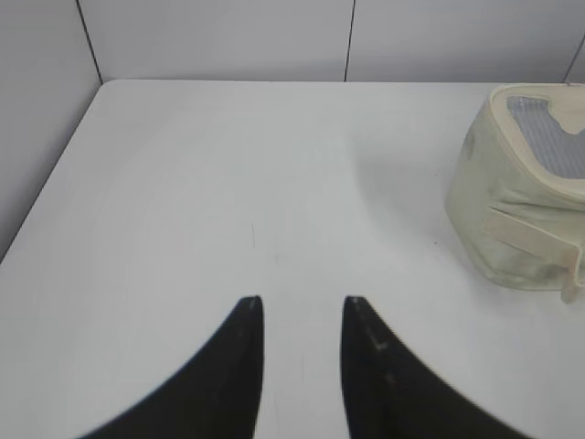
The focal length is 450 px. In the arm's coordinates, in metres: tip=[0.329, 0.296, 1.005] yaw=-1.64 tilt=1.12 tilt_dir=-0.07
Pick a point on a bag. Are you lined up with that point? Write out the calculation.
Bag: pixel (521, 187)
Spot straight below the gripper: below the image
Gap right in the image ~ 0.184 m
Gap up in the image ~ 0.207 m
Image right, in the arm's axes = (cos(yaw), sin(yaw)) = (cos(-1.64), sin(-1.64)) = (-0.069, -0.998)
Image up, in the arm's axes = (-sin(yaw), cos(yaw)) = (0.998, -0.069)
Move = gap right * image right + gap up * image up = 0.184 * (-0.069, -0.998) + 0.207 * (0.998, -0.069) = (0.194, -0.198) m
Target = tip + move = (0.329, 0.296) + (0.194, -0.198) = (0.523, 0.098) m
Length of the move = sqrt(0.194**2 + (-0.198)**2) = 0.277 m
Lined up (within 0.02 m)? 0.277 >= 0.02, so no
